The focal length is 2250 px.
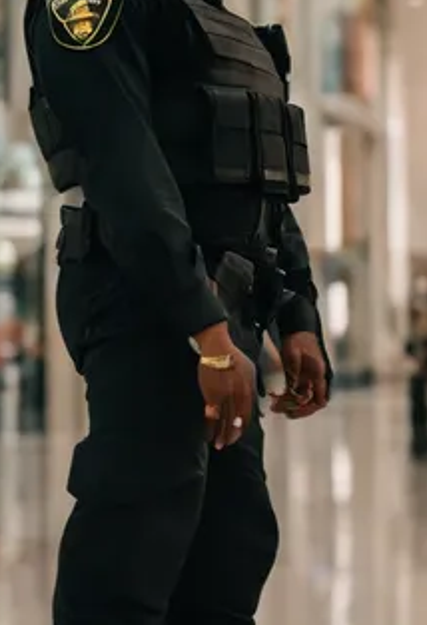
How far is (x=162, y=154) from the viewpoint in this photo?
3.19 m

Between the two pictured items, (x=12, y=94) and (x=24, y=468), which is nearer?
(x=24, y=468)

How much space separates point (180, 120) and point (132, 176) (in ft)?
0.69

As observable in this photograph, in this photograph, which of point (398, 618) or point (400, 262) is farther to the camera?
point (400, 262)

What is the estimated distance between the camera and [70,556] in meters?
3.24

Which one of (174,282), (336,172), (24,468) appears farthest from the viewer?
(336,172)

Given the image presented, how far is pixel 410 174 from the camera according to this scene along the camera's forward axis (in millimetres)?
33944

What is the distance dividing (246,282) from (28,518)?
23.1 feet

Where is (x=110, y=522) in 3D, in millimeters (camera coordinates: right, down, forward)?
(-147, 299, 3219)

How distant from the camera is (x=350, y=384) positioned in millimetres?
31833

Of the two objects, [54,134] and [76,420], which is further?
[76,420]

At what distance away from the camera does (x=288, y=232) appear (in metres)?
3.53

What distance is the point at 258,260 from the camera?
3.39 meters

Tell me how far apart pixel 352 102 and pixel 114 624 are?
1157 inches

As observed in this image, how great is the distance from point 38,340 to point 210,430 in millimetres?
16313

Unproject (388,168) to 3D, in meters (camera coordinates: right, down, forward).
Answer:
(2.65, -2.18, 34.11)

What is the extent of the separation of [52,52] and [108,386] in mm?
485

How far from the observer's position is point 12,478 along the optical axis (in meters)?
13.3

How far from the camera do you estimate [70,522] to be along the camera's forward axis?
3245 mm

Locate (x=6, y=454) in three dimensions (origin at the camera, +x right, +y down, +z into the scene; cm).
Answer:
(-146, 100, 1600)

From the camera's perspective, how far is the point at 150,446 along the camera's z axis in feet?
10.6

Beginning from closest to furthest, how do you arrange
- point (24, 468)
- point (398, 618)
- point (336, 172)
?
point (398, 618)
point (24, 468)
point (336, 172)

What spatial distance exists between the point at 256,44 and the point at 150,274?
0.48 metres
